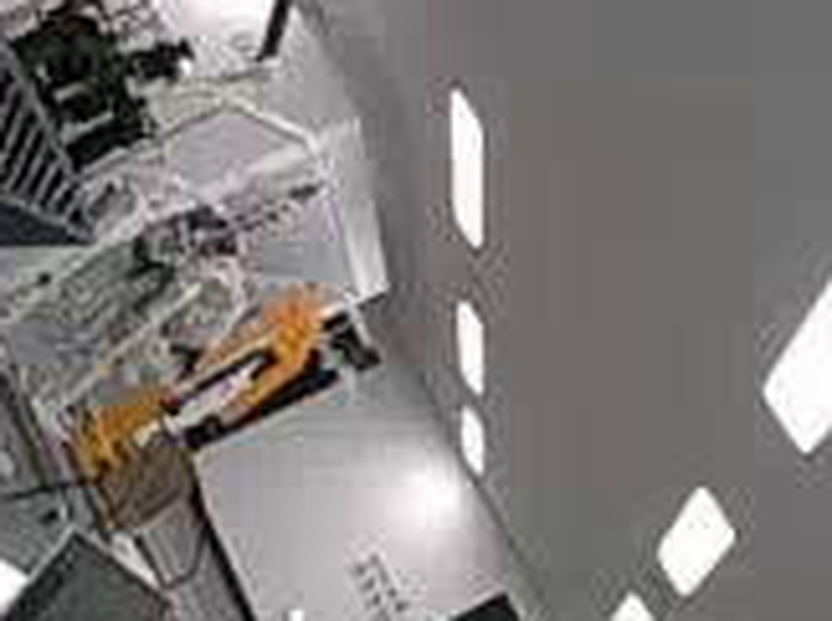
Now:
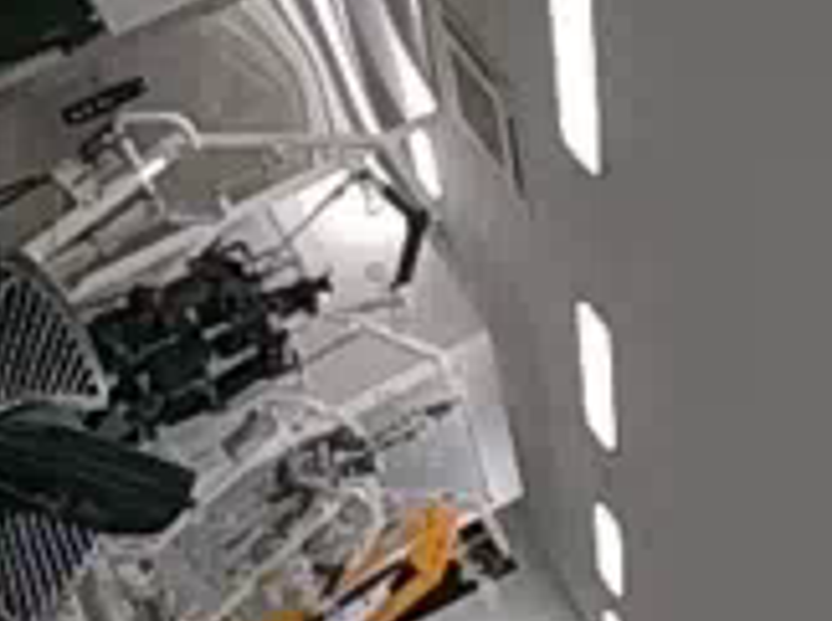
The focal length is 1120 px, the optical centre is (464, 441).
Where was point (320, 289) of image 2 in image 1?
[181, 56]
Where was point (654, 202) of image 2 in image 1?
out of view
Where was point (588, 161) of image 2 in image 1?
out of view
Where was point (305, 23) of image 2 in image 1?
out of view
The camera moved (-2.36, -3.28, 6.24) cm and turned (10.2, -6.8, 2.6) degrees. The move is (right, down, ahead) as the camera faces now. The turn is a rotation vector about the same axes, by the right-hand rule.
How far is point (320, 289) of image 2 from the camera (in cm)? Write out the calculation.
Match in image 1: (181, 56)
Lens distortion: small
With the camera's turn undone = (181, 56) rotated by (-10.2, 6.8, -2.6) degrees = (316, 284)
Parallax in y = 284 − 289 = -5 px, too small to triangulate
Depth ≈ 335.2 cm
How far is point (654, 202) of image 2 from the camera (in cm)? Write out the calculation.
Match in image 1: out of view, so can't triangulate
Depth ≈ 438.9 cm
